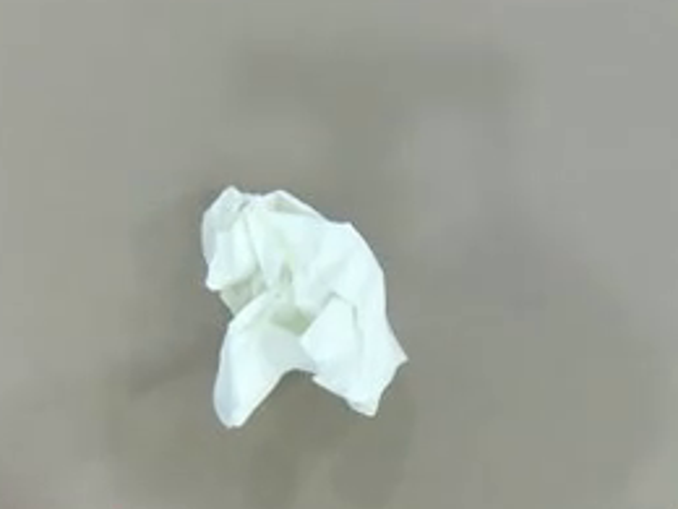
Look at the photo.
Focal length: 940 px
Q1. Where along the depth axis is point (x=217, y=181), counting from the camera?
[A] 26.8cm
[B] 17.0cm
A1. [A]

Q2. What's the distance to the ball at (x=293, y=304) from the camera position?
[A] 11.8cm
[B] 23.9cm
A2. [B]

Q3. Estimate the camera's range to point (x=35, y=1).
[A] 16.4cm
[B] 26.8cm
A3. [B]

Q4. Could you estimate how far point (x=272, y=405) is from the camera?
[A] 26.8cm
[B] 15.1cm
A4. [A]

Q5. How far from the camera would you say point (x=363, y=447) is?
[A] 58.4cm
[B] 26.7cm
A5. [B]

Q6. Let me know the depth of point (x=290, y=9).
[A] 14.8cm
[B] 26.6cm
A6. [B]

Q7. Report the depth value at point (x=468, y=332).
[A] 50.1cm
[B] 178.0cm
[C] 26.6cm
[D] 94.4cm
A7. [C]

